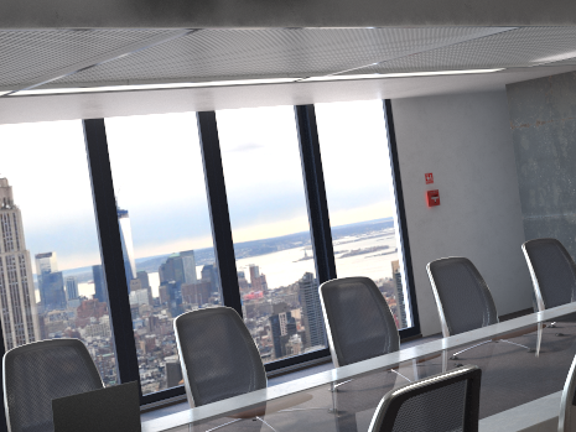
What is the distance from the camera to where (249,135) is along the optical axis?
10528 millimetres

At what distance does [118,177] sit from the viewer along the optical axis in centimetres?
965

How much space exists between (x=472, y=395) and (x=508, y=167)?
378 inches

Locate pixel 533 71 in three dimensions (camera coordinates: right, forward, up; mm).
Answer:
(2292, 10133, 1356)

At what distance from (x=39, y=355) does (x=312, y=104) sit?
235 inches

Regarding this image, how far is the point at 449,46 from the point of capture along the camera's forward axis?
202 inches

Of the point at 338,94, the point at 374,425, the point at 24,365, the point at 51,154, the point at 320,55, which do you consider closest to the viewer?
the point at 374,425

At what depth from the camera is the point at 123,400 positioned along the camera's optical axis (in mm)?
4660

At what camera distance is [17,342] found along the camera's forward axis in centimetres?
902

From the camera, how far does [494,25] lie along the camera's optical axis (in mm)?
4406

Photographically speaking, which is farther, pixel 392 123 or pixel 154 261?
pixel 392 123

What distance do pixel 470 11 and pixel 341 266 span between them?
685cm

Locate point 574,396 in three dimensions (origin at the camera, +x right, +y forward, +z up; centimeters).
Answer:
(97, 368, -62)

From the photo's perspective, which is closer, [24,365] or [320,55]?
[320,55]

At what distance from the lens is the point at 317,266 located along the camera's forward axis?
10914 mm

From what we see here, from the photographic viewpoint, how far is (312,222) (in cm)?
1091

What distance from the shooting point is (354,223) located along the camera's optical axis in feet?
36.7

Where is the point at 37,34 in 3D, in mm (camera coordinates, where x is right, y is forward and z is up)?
(-758, 3410, 554)

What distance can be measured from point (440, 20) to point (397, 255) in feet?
24.3

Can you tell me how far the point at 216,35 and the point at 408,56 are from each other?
5.54ft

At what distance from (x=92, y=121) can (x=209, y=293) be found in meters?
1.90

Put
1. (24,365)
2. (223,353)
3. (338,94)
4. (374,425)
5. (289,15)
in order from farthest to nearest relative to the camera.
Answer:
(338,94), (223,353), (24,365), (289,15), (374,425)

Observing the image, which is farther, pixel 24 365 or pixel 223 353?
pixel 223 353
